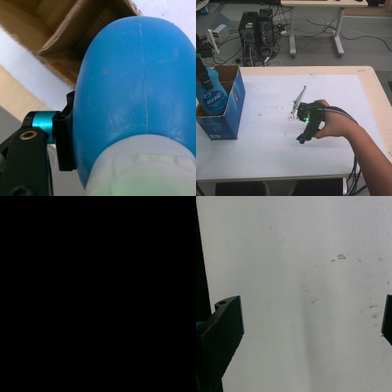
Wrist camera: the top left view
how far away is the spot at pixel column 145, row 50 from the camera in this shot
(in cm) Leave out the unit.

7.6

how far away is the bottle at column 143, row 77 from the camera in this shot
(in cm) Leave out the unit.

7.2

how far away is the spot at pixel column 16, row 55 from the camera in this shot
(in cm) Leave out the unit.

35.9

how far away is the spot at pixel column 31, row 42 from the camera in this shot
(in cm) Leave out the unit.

19.6

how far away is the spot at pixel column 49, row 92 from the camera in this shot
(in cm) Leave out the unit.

37.2

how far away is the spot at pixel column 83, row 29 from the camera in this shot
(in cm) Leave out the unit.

27.5

